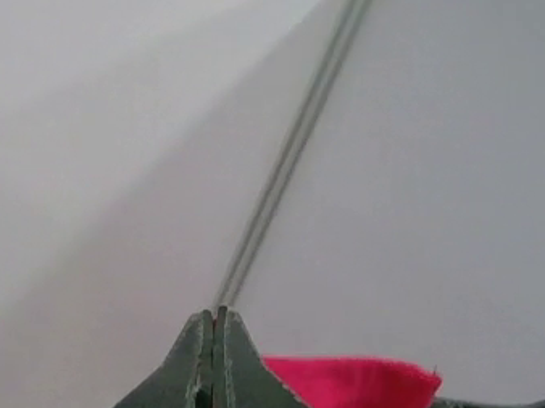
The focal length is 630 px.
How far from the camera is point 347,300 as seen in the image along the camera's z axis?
3.370 feet

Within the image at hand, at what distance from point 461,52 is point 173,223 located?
499 millimetres

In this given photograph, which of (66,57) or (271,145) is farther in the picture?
(271,145)

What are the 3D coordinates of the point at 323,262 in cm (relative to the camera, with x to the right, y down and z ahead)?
(8.2, 9.7, 105.8)

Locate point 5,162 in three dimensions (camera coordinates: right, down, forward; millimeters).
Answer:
(-309, -49, 712)

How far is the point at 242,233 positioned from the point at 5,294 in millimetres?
425

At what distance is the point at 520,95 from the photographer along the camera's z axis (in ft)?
3.016

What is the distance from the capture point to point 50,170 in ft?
2.493

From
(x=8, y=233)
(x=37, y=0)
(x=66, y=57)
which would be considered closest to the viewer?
(x=37, y=0)

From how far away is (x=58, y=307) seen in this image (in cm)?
88.4

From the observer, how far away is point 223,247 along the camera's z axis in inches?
42.53

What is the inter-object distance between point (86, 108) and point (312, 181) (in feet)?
1.465

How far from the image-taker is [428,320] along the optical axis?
3.113ft

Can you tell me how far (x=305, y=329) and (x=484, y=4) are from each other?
0.572 metres

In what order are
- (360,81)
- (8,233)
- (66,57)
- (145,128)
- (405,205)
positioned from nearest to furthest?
(66,57), (8,233), (145,128), (405,205), (360,81)

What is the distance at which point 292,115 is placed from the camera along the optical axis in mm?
1035

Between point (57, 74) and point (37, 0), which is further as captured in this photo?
point (57, 74)

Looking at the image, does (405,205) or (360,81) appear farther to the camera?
(360,81)

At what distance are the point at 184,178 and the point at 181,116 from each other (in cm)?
10.4

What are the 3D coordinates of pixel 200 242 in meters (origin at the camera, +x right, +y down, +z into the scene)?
(-0.119, 0.064, 1.032)

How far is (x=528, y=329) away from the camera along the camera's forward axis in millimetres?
875

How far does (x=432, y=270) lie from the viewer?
3.128 feet

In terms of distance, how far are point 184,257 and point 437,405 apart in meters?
0.648
